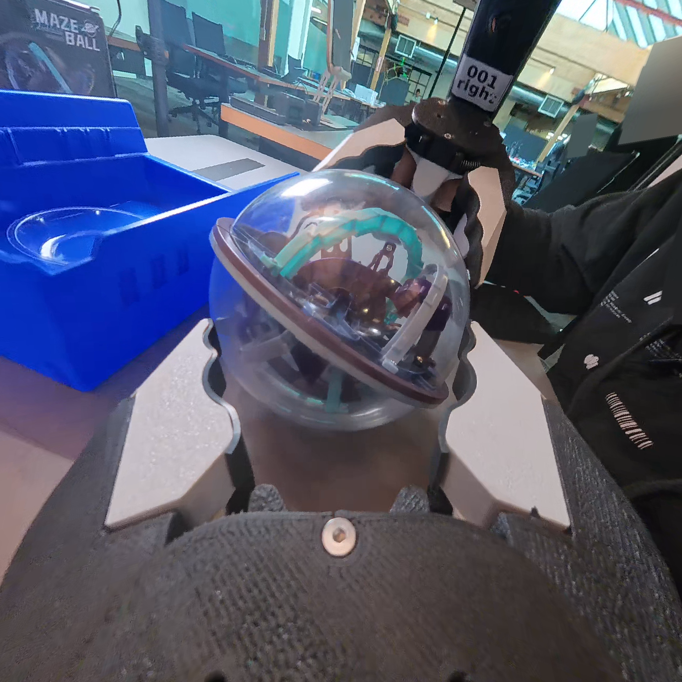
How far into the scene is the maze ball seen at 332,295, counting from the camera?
11.5cm
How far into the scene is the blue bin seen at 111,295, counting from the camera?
15.7cm
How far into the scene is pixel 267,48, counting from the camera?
423.5cm
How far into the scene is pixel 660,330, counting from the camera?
23.3cm
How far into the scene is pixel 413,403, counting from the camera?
11.3cm
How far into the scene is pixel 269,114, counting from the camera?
71.9cm
